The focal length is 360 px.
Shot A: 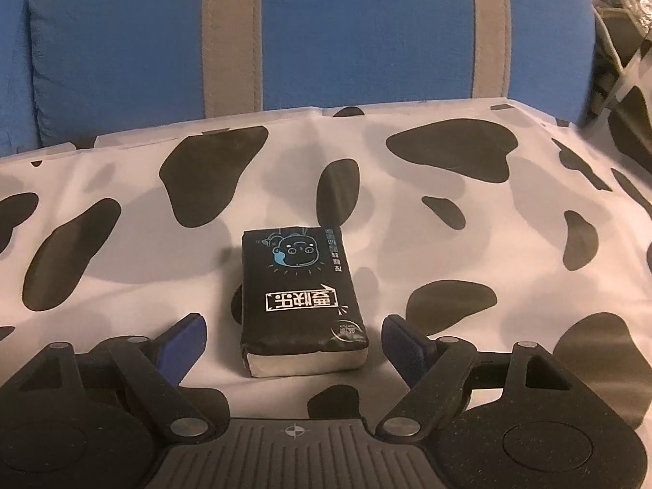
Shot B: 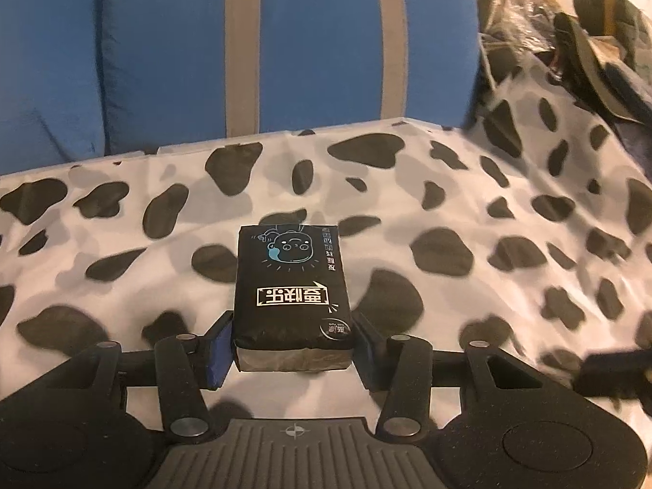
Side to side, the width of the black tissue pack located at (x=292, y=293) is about 44mm.
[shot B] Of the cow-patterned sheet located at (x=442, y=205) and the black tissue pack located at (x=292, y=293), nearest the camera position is the black tissue pack.
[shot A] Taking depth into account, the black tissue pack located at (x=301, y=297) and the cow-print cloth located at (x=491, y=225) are 124mm apart.
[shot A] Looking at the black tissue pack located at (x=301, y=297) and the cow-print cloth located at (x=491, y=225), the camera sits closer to the black tissue pack.
